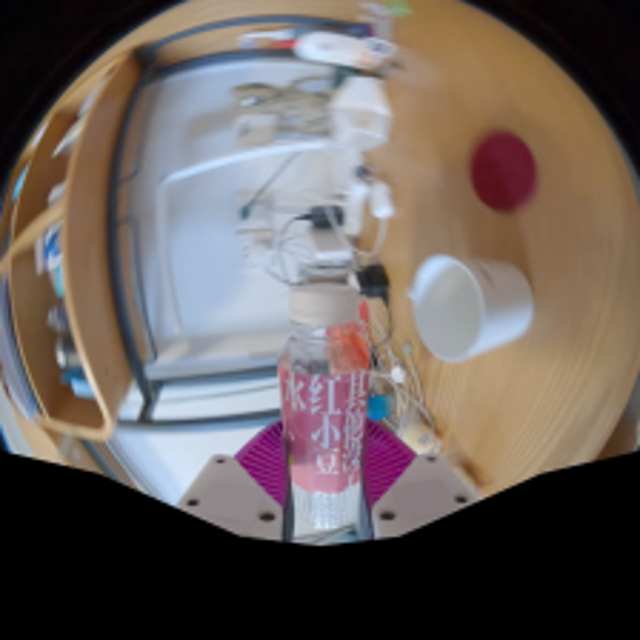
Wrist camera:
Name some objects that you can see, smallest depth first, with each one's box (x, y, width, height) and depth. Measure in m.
- white mug: [409, 254, 125, 109], 0.163 m
- black power adapter: [357, 263, 32, 43], 0.381 m
- black power adapter: [303, 206, 40, 23], 0.431 m

